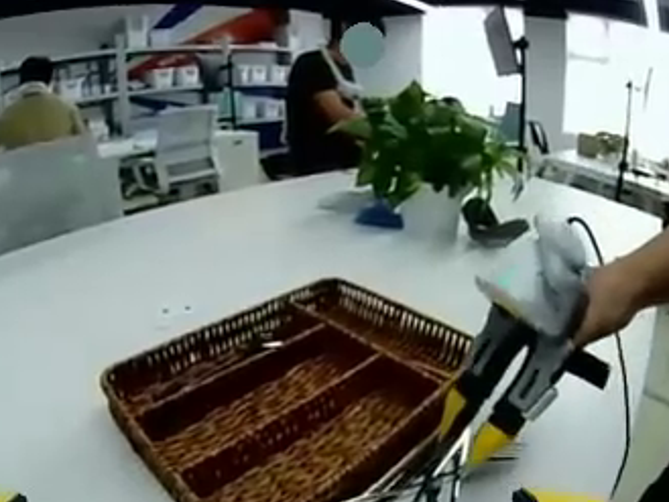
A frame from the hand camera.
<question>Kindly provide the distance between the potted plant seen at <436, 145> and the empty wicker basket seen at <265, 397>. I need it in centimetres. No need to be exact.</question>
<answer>58 centimetres.</answer>
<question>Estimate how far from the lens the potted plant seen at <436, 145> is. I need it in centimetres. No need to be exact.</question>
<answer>80 centimetres.</answer>
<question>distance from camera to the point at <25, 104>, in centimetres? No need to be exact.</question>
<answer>180 centimetres.</answer>
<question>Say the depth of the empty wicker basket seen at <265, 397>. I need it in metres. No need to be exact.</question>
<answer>0.42 metres.</answer>
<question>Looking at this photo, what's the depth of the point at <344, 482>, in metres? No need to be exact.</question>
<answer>0.29 metres.</answer>
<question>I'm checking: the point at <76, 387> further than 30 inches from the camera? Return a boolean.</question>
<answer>False</answer>
